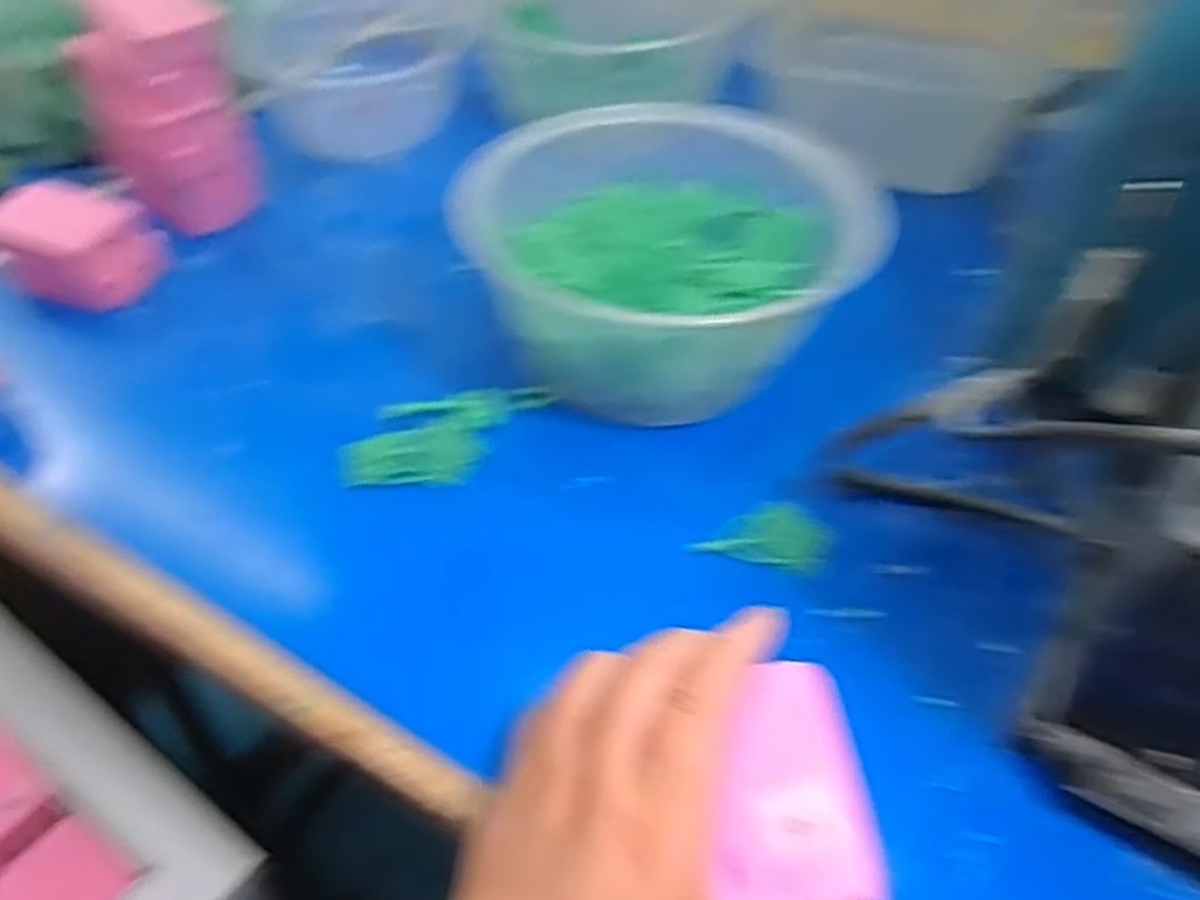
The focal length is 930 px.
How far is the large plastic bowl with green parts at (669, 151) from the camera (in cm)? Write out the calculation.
Opposite edges: (450, 231), (897, 231)
Physical size ≈ 20.6 cm
Apparent size = 897 - 450 = 447 px
Depth = focal length × physical size / apparent size = 930 × 20.6 / 447 = 42.9 cm
